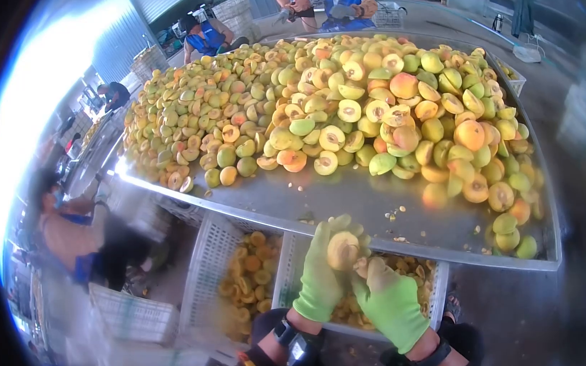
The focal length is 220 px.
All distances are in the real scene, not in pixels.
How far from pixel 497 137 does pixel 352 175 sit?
406mm

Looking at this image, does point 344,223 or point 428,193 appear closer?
point 344,223

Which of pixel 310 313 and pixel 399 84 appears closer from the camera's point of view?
pixel 310 313

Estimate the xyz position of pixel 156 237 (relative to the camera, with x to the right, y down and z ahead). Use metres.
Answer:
(-0.769, 0.276, 1.019)

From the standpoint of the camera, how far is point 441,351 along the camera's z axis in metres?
0.175

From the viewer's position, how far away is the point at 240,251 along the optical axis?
0.825m

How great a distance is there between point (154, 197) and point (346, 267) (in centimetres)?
104.3

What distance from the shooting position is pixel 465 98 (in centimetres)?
37.4

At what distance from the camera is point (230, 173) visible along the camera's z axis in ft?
2.083

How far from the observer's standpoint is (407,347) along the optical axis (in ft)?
0.643

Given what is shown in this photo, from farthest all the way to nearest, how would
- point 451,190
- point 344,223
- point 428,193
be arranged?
point 428,193 → point 451,190 → point 344,223

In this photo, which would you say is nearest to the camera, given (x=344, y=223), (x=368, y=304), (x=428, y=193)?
(x=368, y=304)

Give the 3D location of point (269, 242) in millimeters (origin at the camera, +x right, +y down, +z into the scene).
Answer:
(-96, 233, 842)

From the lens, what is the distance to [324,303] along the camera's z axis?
0.270 metres

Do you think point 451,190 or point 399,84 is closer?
point 451,190

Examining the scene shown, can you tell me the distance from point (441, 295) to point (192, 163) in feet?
3.003

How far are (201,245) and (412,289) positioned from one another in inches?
27.30

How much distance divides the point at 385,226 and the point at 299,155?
27.5 cm

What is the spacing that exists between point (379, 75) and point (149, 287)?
1.415 meters

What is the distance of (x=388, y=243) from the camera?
0.366 meters

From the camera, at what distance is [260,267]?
0.787m

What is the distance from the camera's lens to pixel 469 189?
368 mm

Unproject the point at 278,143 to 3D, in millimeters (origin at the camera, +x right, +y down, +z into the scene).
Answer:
(-38, -97, 543)
